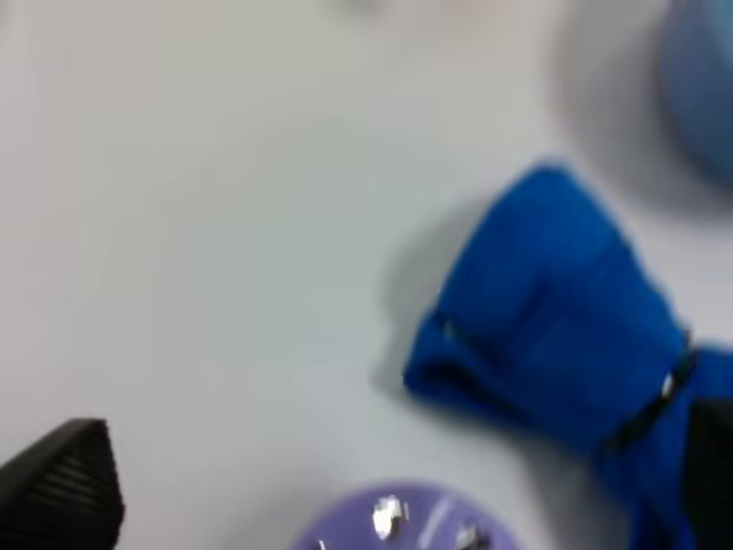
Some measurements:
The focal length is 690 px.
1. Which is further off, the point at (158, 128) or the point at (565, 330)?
point at (158, 128)
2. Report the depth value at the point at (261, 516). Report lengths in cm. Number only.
21.0
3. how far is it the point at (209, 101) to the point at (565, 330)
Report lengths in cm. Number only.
14.6
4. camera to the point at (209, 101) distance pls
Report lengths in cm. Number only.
24.6
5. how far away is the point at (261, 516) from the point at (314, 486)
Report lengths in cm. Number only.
1.8
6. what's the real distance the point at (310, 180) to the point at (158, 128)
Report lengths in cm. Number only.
5.7
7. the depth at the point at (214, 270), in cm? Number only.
23.1
